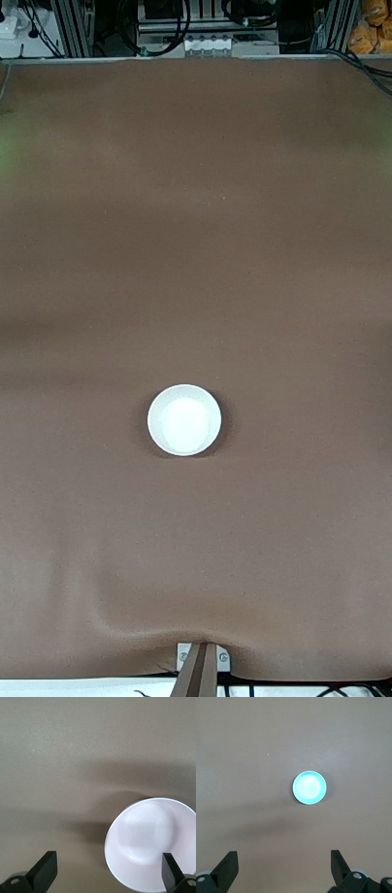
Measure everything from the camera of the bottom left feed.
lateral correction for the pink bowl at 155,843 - right
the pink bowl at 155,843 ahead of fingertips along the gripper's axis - 8.4 cm
